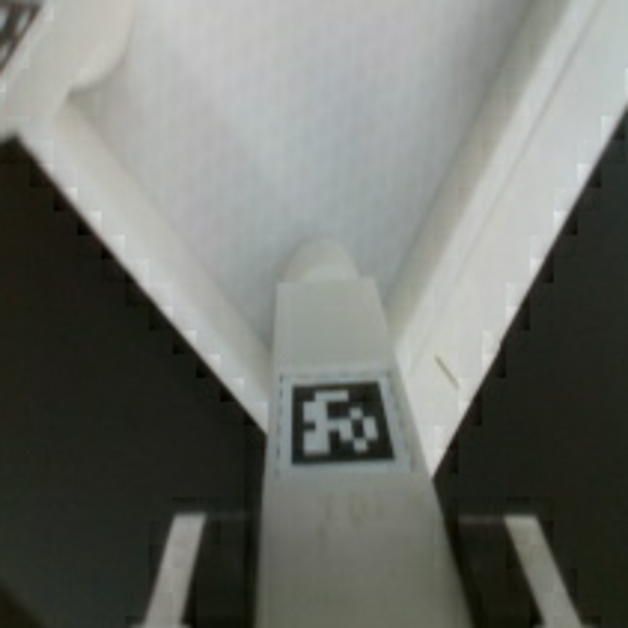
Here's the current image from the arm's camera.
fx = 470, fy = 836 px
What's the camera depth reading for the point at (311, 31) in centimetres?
16
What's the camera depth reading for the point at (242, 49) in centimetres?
16
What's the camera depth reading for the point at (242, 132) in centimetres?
17
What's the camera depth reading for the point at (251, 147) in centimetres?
17
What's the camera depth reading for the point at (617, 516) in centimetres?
21
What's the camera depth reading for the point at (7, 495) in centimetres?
19
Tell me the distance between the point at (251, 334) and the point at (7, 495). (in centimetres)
10
